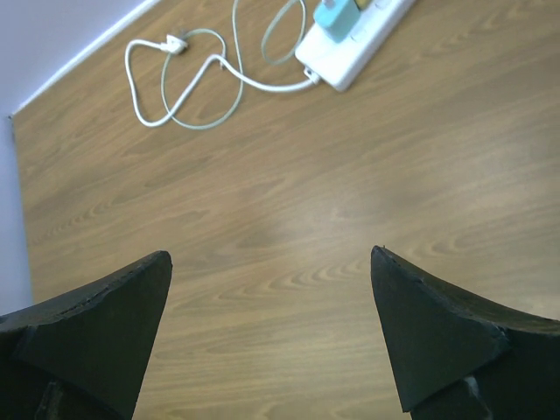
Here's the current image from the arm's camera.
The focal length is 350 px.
Which lies at a shorter distance from the camera: the surface at (189, 17) or the surface at (472, 241)? Answer in JSON.
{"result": "surface at (472, 241)"}

How far away from the viewer does the surface at (455, 41) sit in metres? Roughly is fine. Answer in JSON.
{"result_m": 0.37}

Give me the range from the camera to the surface at (186, 226). In metres, please. Roughly is fine. Answer in JSON.
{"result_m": 0.54}

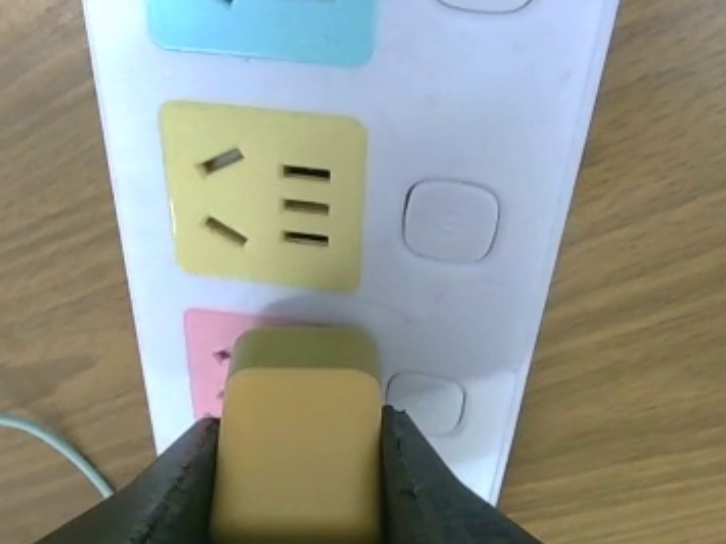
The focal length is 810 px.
Which lies at a shorter distance from the camera: the surface at (549, 359) or the surface at (162, 210)? Answer in JSON.
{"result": "surface at (162, 210)"}

How far away from the viewer does the surface at (559, 31) sit in metres? Roughly is fine. Answer in JSON.
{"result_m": 0.11}

Give me the range from the camera to the surface at (720, 453). In metres, please. Roughly is fine. Answer in JSON.
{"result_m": 0.19}

